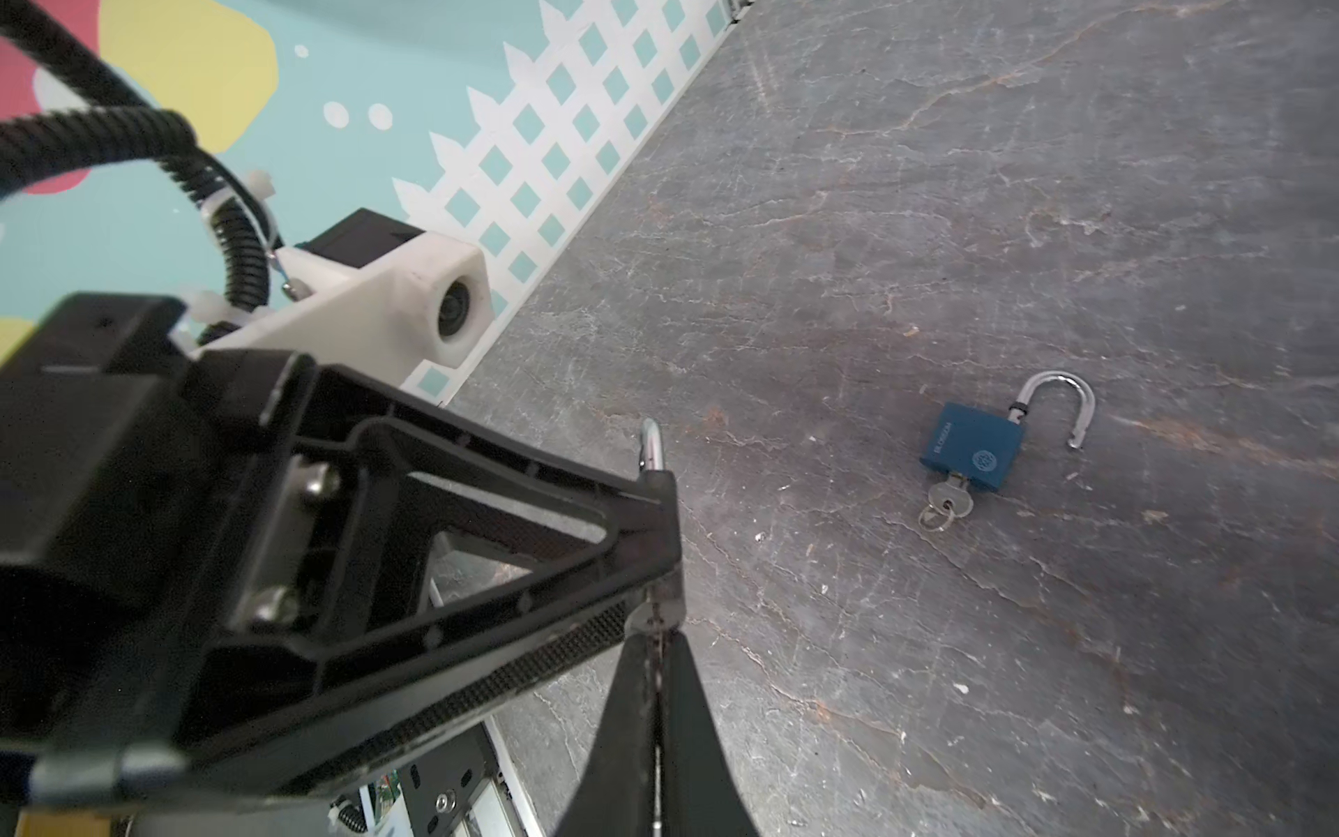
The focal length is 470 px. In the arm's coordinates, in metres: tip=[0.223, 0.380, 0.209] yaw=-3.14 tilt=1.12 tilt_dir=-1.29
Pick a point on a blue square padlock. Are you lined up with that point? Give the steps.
Blue square padlock: at (973, 440)
Where the gripper would land if lowered straight down: (845, 703)
Gap right in the picture ≈ 0.093 m
Gap up in the picture ≈ 0.109 m
Picture right, in the arm's axes = (cos(yaw), sin(yaw)) = (cos(-3.14), sin(-3.14)) = (-1.000, -0.002)
Picture up, in the arm's axes = (-sin(yaw), cos(yaw)) = (0.002, -1.000)
Move = gap right × picture right + gap up × picture up = 0.093 × (-1.000, -0.002) + 0.109 × (0.002, -1.000) = (-0.093, -0.109) m
Goal = tip + move = (0.223, 0.380) + (-0.093, -0.109) = (0.130, 0.271) m
Distance to move = √((-0.093)² + (-0.109)²) = 0.143 m
Lined up (within 0.02 m)? 0.143 ≥ 0.02, so no
